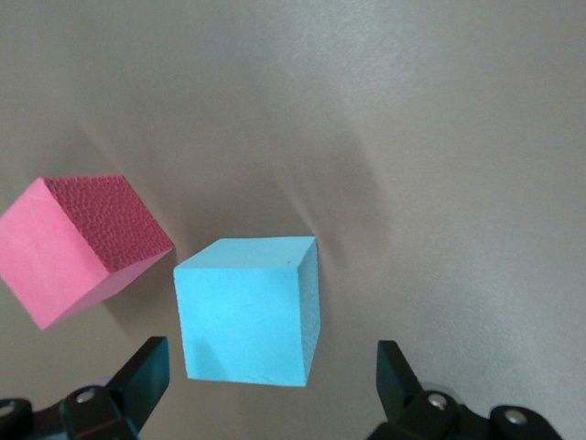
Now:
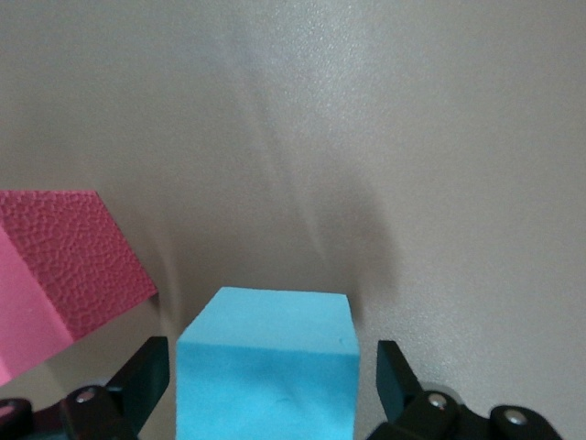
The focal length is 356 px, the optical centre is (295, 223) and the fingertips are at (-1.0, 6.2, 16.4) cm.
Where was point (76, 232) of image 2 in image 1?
[108, 204]
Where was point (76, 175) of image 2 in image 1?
[106, 164]
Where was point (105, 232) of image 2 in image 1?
[130, 204]
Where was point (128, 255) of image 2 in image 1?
[149, 220]
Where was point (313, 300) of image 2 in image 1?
[287, 242]
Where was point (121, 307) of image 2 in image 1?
[143, 255]
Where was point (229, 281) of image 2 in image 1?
[226, 235]
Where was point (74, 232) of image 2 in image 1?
[106, 204]
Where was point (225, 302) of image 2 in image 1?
[218, 247]
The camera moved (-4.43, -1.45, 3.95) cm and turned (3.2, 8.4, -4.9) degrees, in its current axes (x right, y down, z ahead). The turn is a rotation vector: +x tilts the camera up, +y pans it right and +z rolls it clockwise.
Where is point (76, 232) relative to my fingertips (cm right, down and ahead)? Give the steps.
Match in image 1: (108, 204)
Lens distortion: small
With the camera's turn undone = (108, 204) rotated by (-3.2, -8.4, 4.9) degrees = (38, 203)
Shift in x = 38 − 76 = -38 px
Pixels from centre = 38 − 295 = -257 px
Depth = (focal length × move right − pixels from centre × move ahead) ÷ shift = (356 × (-4.43) − (-257) × 3.95) ÷ (-38) = (-1577.08 − (-1015.15)) ÷ (-38) = -561.93 ÷ (-38) = 14.8 cm
Right of the camera ≈ -9.3 cm
Down from the camera ≈ 0.4 cm
From the fingertips = (right, down, depth) − fingertips = (-9.3, 0.4, 14.8) − (-1.0, 6.2, 16.4) = (-8.3, -5.8, -1.6) cm
Between the fingers? no
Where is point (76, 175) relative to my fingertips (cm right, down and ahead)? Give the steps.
Match in image 1: (106, 164)
Lens distortion: small
With the camera's turn undone = (106, 164) rotated by (-3.2, -8.4, 4.9) degrees = (41, 160)
Shift in x = 41 − 76 = -35 px
Pixels from centre = 41 − 295 = -254 px
Depth = (focal length × move right − pixels from centre × move ahead) ÷ shift = (356 × (-4.43) − (-254) × 3.95) ÷ (-35) = (-1577.08 − (-1003.3)) ÷ (-35) = -573.78 ÷ (-35) = 16.4 cm
Right of the camera = (x − centre x) × depth ÷ focal length = (76 − 295) × 16.4 ÷ 356 = -10.1 cm
Down from the camera = (y − centre y) × depth ÷ focal length = (175 − 223) × 16.4 ÷ 356 = -2.2 cm
From the fingertips = (right, down, depth) − fingertips = (-10.1, -2.2, 16.4) − (-1.0, 6.2, 16.4) = (-9.1, -8.4, 0.0) cm
Between the fingers? no
